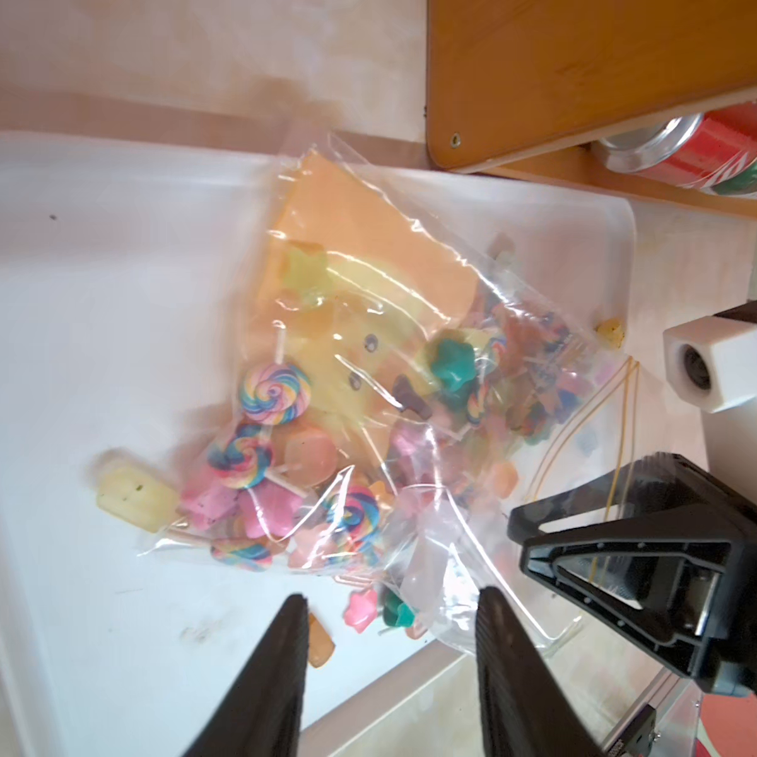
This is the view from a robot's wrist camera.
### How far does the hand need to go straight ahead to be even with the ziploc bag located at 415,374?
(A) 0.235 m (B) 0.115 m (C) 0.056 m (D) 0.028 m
B

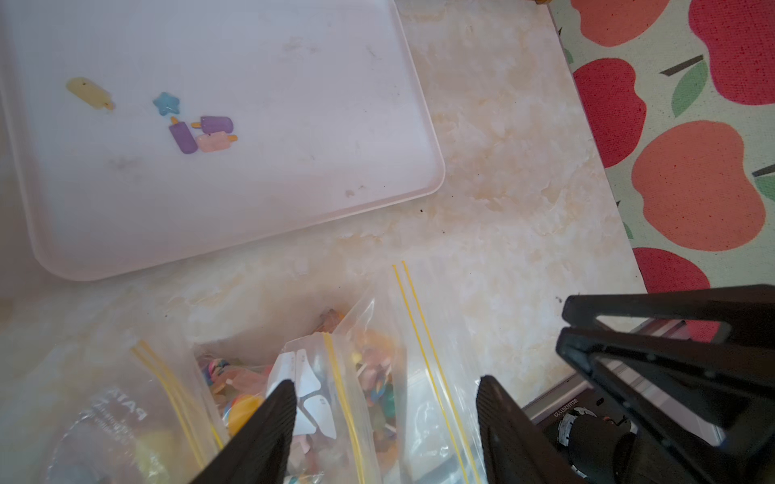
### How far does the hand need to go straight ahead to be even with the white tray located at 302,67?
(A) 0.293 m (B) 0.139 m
A

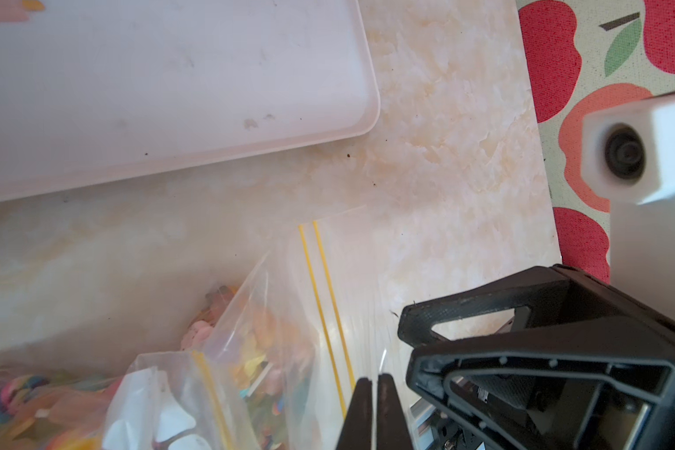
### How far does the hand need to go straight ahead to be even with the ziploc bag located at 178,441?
0.008 m

